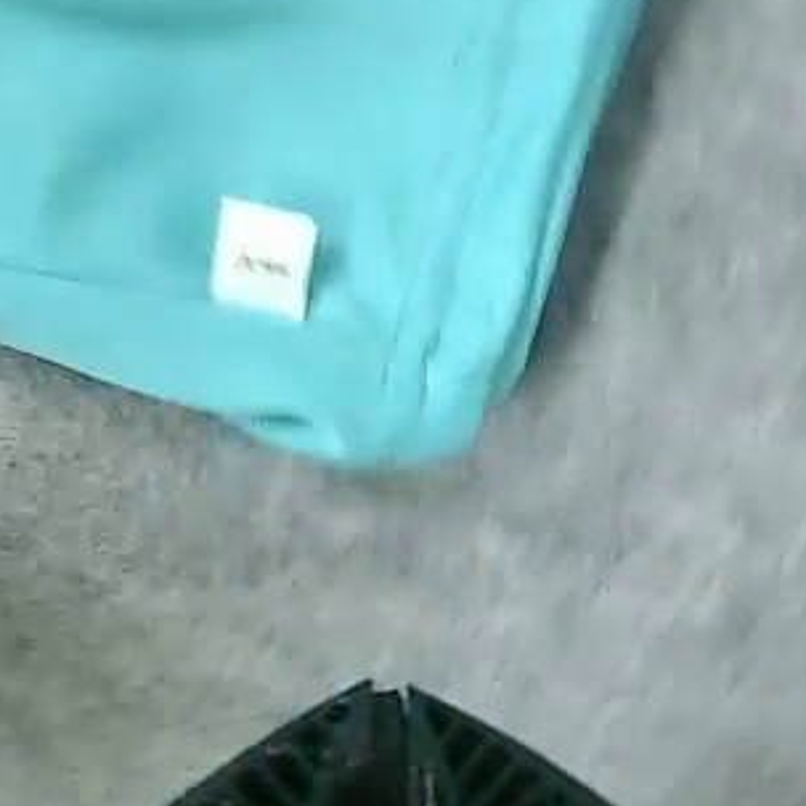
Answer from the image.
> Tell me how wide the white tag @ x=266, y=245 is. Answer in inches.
0.7 in
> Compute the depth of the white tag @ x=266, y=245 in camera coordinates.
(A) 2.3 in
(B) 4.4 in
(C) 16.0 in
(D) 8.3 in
D
